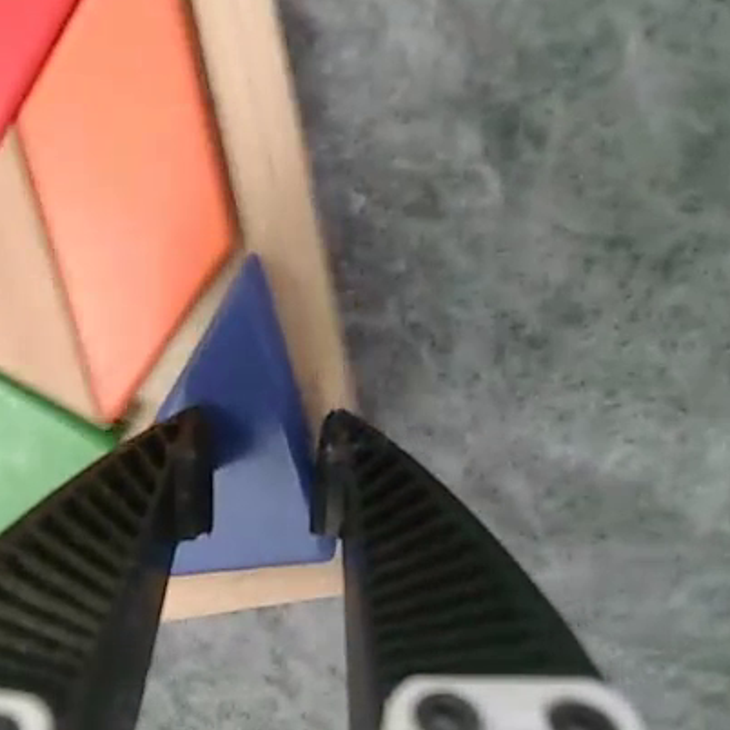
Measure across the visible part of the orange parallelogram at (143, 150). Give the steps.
Real size ≈ 2.6 cm
Edge pixels: (30, 176), (215, 134)
Apparent size = √((215 - 30)² + (176 - 134)²) = 190 px
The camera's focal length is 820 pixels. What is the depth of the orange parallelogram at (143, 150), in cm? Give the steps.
Depth = focal length · real size / apparent size = 820 · 2.6 / 190 = 11.2 cm
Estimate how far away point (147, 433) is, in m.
0.11
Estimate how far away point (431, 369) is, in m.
0.13
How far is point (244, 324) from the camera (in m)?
0.12
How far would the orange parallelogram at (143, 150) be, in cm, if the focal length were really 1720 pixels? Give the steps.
Depth = focal length · real size / apparent size = 1720 · 2.6 / 190 = 23.5 cm
